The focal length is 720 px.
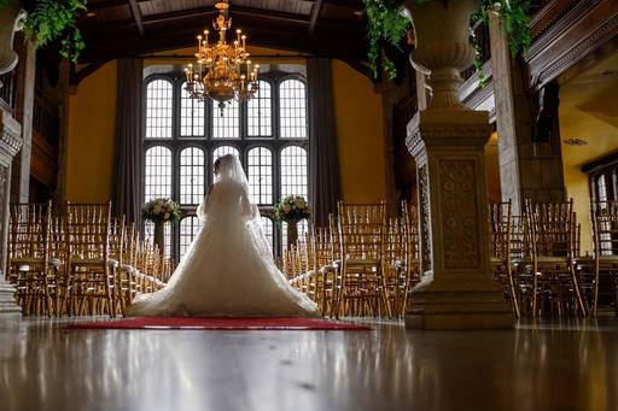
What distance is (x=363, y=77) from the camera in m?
16.9

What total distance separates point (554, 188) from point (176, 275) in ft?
16.1

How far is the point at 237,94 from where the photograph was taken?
12431mm

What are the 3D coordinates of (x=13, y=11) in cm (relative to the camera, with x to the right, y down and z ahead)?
(-160, -105, 364)

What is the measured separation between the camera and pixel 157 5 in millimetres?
15096

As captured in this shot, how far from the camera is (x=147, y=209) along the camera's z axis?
13807mm

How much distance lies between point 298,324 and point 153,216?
9601 millimetres

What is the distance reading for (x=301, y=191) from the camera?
54.7 ft

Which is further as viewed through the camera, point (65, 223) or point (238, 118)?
point (238, 118)

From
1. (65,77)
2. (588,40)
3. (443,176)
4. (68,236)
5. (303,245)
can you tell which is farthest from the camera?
(65,77)

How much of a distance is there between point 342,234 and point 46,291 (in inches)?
108

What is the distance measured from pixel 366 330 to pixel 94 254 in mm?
4236

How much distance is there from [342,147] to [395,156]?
1.21 meters

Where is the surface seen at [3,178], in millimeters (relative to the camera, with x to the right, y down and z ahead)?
(-1695, -139, 3800)

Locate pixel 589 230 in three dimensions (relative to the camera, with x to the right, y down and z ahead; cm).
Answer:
(527, 43, 1474)

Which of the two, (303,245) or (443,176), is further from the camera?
(303,245)

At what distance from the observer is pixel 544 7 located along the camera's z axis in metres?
8.95

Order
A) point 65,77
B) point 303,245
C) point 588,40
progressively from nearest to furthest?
point 588,40 → point 303,245 → point 65,77

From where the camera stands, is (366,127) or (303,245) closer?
(303,245)

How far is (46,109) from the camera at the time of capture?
47.6ft

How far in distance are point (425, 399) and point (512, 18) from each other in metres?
3.28

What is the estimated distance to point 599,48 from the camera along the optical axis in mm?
7816

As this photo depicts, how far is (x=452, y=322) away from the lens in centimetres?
354
